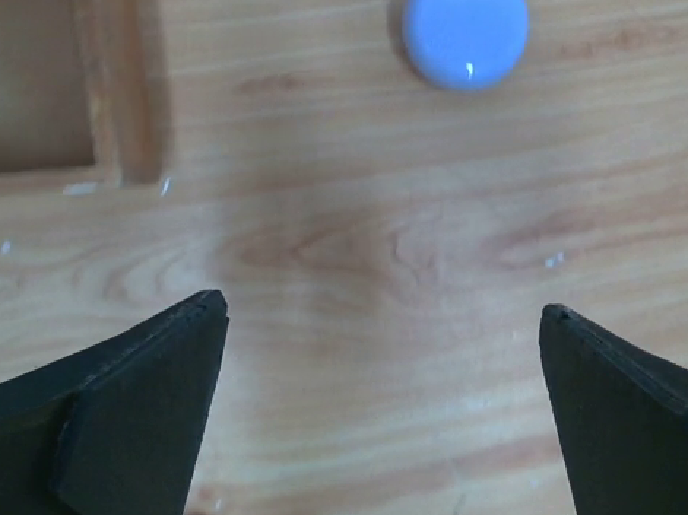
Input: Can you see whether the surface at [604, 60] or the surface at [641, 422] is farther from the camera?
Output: The surface at [604, 60]
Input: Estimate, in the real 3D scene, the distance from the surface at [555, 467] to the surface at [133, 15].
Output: Roughly 10.2 inches
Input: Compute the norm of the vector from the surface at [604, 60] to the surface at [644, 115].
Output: Roughly 1.2 inches
